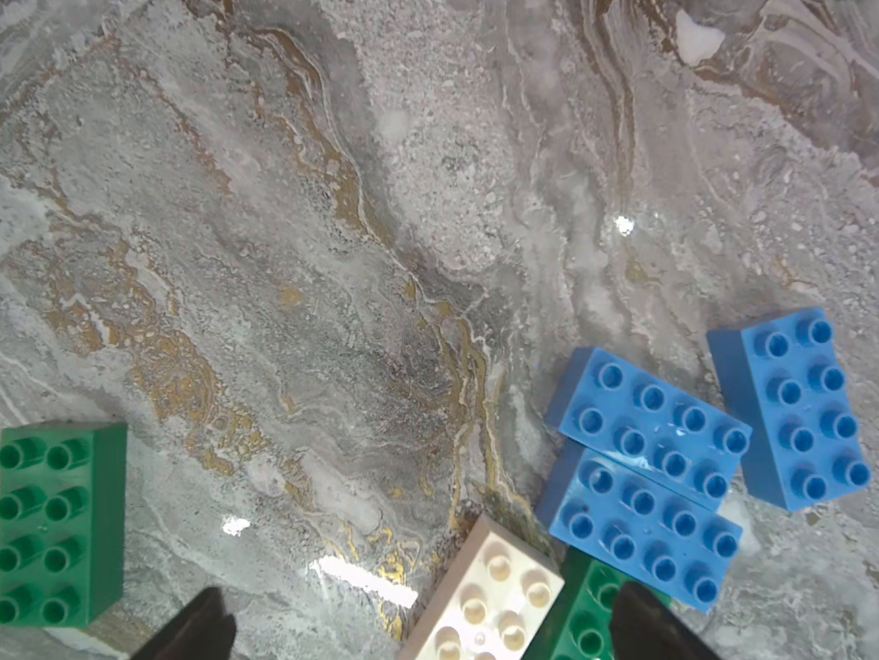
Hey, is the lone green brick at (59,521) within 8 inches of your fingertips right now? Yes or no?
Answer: Yes.
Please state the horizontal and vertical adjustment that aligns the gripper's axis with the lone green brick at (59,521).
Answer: 4.8 inches left, 1.0 inches down.
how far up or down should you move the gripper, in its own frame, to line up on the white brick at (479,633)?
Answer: 2.5 inches down.
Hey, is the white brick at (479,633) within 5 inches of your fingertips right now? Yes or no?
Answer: Yes.
